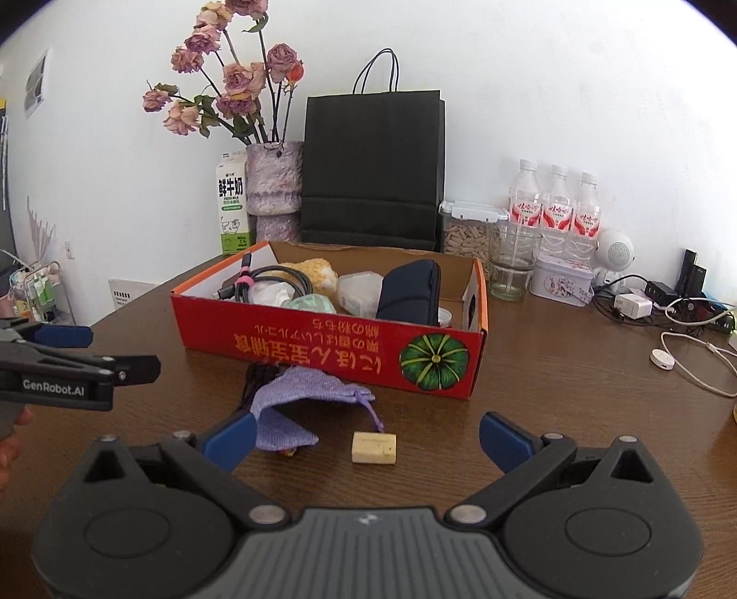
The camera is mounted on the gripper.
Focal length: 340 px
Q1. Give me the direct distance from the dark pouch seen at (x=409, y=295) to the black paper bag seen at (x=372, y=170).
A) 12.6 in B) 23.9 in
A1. A)

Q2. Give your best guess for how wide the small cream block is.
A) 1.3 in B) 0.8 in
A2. A)

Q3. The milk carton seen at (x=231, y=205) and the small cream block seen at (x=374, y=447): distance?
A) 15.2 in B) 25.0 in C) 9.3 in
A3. B)

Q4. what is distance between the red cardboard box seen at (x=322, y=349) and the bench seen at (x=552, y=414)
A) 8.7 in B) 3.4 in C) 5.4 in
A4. A)

